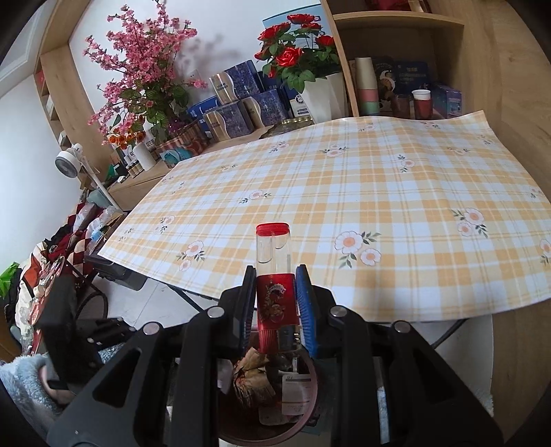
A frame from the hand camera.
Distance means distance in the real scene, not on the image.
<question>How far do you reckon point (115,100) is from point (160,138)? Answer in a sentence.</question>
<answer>Point (160,138) lies at a distance from point (115,100) of about 41.0 centimetres.</answer>
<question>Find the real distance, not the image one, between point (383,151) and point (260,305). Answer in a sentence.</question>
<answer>Going straight from point (383,151) to point (260,305) covers 44.1 centimetres.</answer>
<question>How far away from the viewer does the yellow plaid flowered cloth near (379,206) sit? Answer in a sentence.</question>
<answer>From the lens, the yellow plaid flowered cloth near (379,206) is about 30.2 centimetres away.</answer>
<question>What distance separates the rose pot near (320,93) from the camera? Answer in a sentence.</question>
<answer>Measured from the camera, the rose pot near (320,93) is 56.0 centimetres away.</answer>
